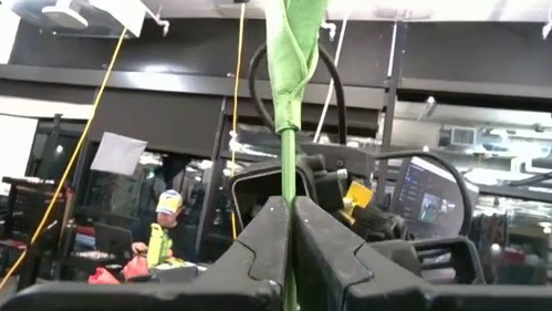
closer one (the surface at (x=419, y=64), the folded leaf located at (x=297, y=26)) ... The folded leaf located at (x=297, y=26).
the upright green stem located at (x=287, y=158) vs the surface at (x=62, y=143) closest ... The upright green stem located at (x=287, y=158).
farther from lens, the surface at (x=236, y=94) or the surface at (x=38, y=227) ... The surface at (x=236, y=94).
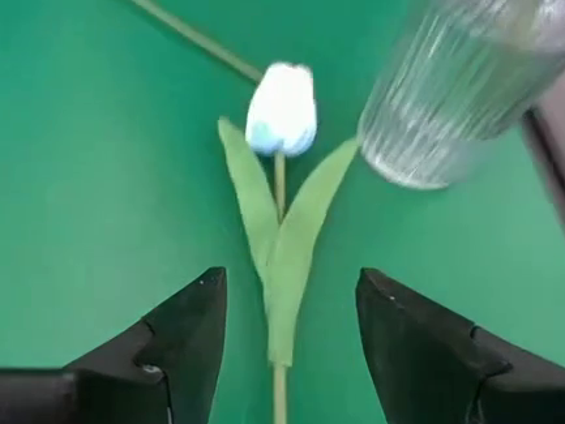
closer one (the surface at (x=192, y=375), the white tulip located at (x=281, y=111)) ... The surface at (x=192, y=375).
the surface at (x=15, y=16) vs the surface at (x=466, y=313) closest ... The surface at (x=466, y=313).
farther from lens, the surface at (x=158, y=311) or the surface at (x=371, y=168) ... The surface at (x=371, y=168).
